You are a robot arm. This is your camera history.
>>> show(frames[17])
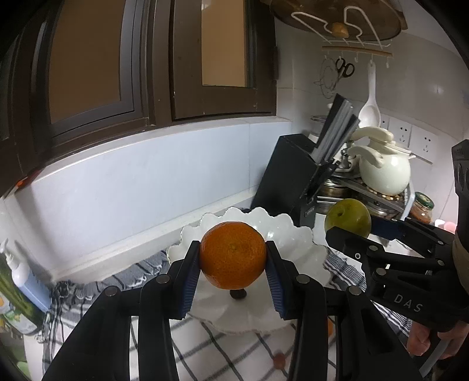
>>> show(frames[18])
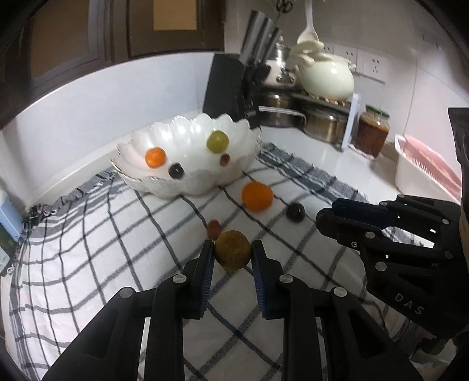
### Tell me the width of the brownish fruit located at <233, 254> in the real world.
24 mm.

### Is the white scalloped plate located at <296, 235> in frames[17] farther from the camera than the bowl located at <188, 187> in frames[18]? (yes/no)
Yes.

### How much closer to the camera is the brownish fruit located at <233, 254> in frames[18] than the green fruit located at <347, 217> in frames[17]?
26 mm.

